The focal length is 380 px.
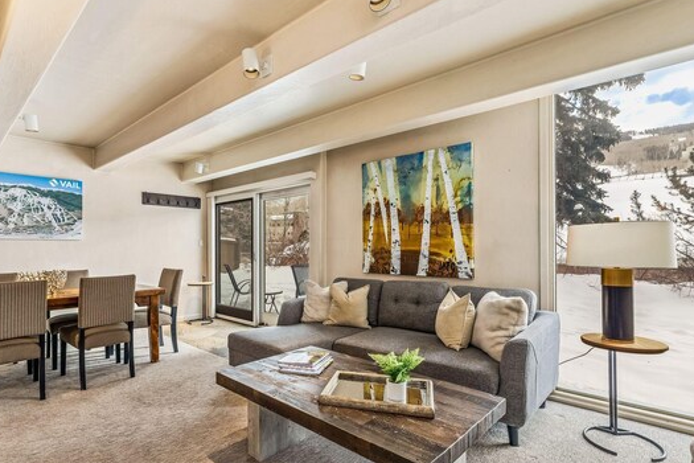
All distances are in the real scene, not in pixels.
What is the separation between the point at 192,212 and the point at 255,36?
14.1ft

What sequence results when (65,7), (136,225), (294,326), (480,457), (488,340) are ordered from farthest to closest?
(136,225) → (294,326) → (488,340) → (480,457) → (65,7)

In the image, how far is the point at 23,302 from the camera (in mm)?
2656

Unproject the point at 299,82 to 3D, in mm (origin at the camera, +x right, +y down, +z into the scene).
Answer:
(-330, -996, 2585)

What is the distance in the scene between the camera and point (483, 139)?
11.0 feet

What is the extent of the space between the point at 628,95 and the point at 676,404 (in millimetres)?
2129

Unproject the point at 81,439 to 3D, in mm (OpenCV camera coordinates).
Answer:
(-1644, 1288, 2165)

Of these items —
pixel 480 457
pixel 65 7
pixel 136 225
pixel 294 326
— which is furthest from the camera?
pixel 136 225

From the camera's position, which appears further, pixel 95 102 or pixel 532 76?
pixel 95 102

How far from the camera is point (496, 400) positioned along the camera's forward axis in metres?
1.82

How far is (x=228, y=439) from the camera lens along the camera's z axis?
2225mm

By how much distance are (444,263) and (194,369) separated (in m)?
2.57

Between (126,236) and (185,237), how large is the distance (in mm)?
931

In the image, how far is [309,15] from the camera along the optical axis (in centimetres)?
228

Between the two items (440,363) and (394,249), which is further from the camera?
(394,249)

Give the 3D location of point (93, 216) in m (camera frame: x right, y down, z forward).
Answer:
(-3.53, -0.21, 5.02)

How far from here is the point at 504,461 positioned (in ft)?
6.93

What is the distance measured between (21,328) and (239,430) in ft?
6.16

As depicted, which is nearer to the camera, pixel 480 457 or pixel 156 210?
pixel 480 457

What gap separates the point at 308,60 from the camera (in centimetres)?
230

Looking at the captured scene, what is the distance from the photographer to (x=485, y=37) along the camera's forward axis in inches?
99.4

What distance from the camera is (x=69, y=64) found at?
2738 millimetres

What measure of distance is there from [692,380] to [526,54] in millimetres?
2399
